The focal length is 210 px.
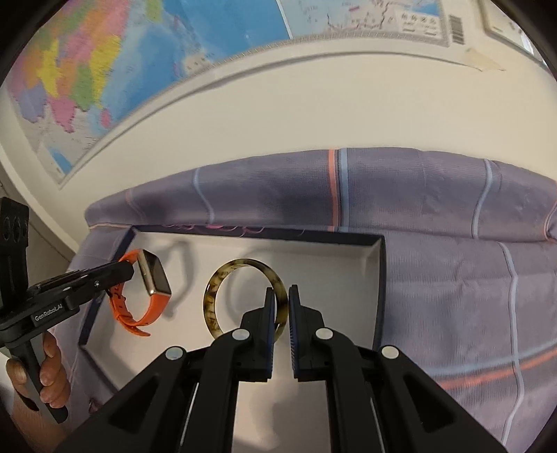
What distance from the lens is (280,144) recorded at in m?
0.203

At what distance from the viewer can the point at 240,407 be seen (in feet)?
0.382

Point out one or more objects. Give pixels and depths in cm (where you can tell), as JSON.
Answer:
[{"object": "tortoiseshell bangle", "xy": [219, 277]}, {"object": "purple plaid cloth", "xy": [453, 279], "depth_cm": 12.1}, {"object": "map", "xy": [104, 52]}]

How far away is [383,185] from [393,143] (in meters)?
0.044

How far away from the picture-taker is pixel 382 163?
0.559 feet

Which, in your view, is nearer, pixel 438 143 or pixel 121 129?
pixel 438 143

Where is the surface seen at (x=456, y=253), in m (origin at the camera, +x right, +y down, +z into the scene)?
(0.144, 0.010, 0.130)

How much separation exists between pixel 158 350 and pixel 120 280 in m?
0.074

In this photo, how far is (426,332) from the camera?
111 mm

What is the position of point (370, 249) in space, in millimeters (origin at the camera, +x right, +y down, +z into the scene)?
(66, 6, 145)

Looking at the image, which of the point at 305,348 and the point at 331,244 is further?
the point at 331,244

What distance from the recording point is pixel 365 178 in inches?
7.16

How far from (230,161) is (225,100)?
73mm

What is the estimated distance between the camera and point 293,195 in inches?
8.61

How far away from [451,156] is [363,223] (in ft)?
0.398

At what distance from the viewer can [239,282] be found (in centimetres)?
17.7

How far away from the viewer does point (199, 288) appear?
0.608 ft
